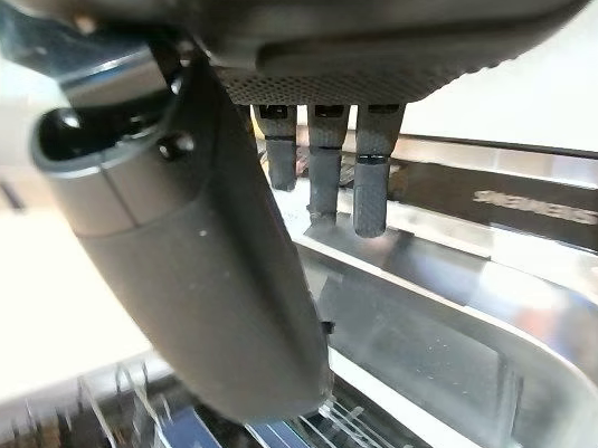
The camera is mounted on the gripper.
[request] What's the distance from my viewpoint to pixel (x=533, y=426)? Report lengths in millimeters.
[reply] I'd estimate 178 mm.
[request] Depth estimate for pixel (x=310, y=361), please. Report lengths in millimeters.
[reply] It's about 98 mm away.
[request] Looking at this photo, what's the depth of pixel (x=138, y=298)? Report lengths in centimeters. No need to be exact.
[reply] Maybe 6 cm.
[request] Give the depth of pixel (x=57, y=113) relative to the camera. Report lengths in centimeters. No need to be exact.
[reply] It's roughly 6 cm from the lens.
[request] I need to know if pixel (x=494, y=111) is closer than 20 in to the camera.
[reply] Yes
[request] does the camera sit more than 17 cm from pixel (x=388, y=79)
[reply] No
